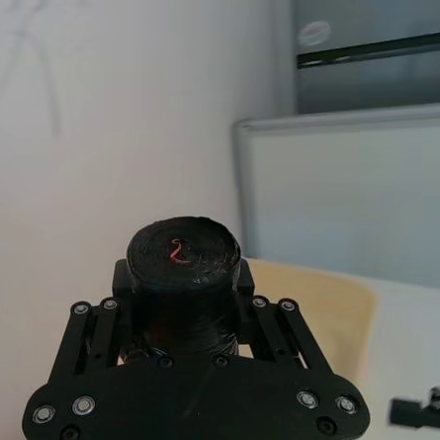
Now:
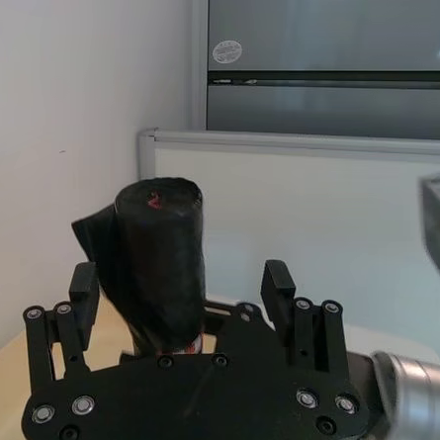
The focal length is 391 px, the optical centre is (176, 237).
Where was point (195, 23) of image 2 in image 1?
[281, 11]
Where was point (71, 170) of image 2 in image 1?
[182, 164]
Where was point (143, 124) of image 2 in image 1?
[238, 115]
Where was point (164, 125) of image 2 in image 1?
[258, 114]
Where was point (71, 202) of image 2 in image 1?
[183, 192]
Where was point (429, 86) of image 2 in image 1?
out of view
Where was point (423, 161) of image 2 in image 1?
out of view
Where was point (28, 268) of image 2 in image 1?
hidden
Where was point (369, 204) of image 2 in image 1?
out of view
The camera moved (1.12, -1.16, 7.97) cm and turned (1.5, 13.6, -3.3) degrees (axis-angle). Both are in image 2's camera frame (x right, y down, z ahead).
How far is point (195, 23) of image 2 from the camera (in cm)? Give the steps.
In image 1: (281, 11)
Lens distortion: small
Corrected for the turn = (281, 11) rotated by (-1.5, -13.6, 3.3) degrees = (197, 36)
Disparity in y = 36 - 23 = 13 px
Pixels from centre = 36 - 237 = -201 px
Depth = (focal length * move down - pixels from centre * move ahead) / disparity = (391 * (-1.16) - (-201) * 7.97) / 13 = (-453.56 - (-1601.97)) / 13 = 1148.41 / 13 = 88.3 cm
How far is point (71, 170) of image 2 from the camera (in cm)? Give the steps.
In image 1: (182, 164)
Lens distortion: small
Corrected for the turn = (182, 164) rotated by (-1.5, -13.6, 3.3) degrees = (92, 171)
Disparity in x = 92 - 71 = 21 px
Pixels from centre = 92 - 176 = -84 px
Depth = (focal length * move right - pixels from centre * move ahead) / disparity = (391 * 1.12 - (-84) * 7.97) / 21 = (437.92 - (-669.48)) / 21 = 1107.4 / 21 = 52.7 cm
